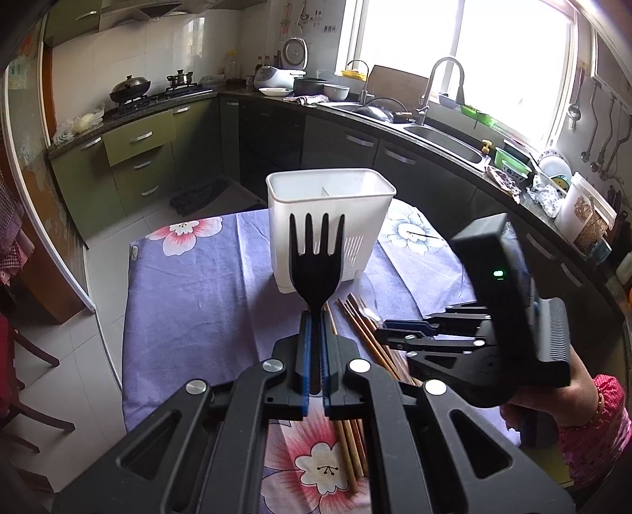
Q1. distance from camera to pixel x=354, y=78? Round it.
A1. Somewhere near 48in.

Q2. How much further away from here is pixel x=162, y=264 than pixel x=170, y=332? Round it.
A2. by 3in

Q3. How far apart are pixel x=180, y=301 and pixel x=442, y=248 in real space, point to point? Round it.
A3. Straight line: 19in.

Q4. What depth would a depth sensor at the camera report for pixel x=350, y=273? Round it.
A4. That's 14in.

Q5. how far away is pixel x=442, y=248 from the camera in this shot
Round it.
A5. The camera is 18in from pixel x=442, y=248.

Q6. I'd like the distance from the camera to pixel x=180, y=301. Round it.
A6. That's 12in.

Q7. How far is pixel x=277, y=137 to pixel x=354, y=78? Round it.
A7. My estimate is 27in.

